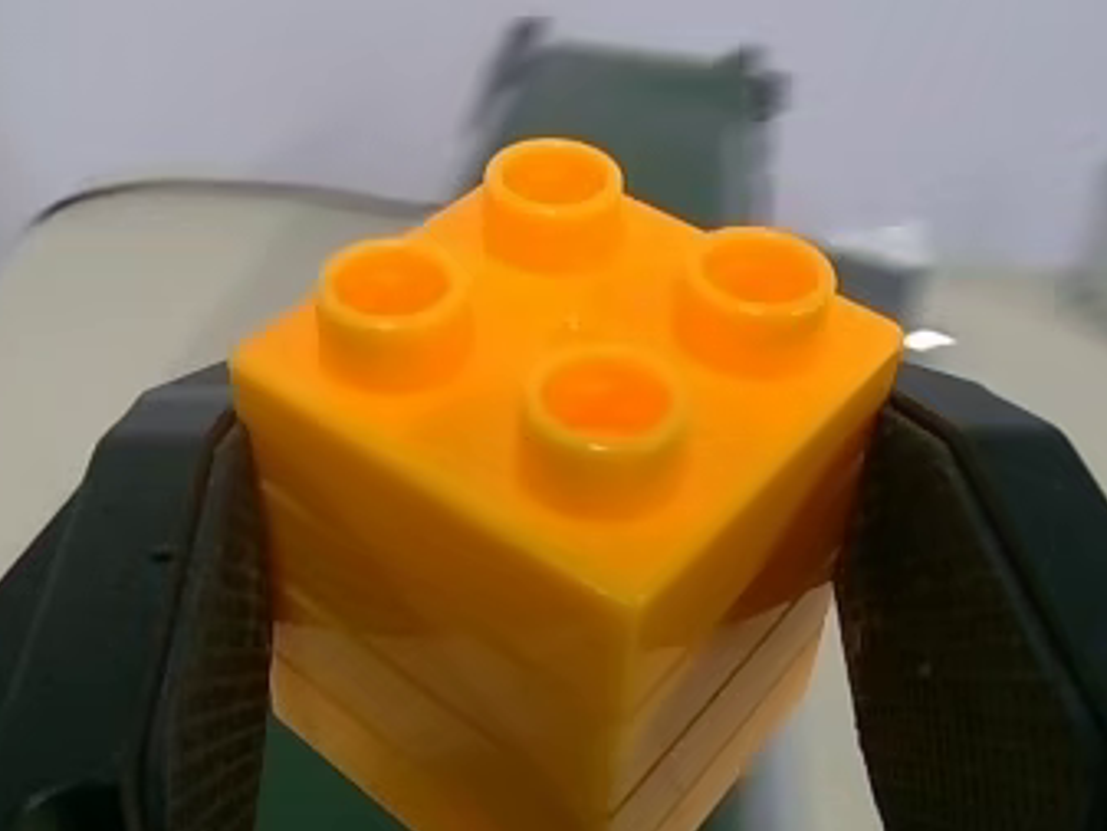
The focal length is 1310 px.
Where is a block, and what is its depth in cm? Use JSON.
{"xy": [560, 425], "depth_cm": 7.4}
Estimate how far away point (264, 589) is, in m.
0.092
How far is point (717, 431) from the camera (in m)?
0.080
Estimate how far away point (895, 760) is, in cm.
8.3
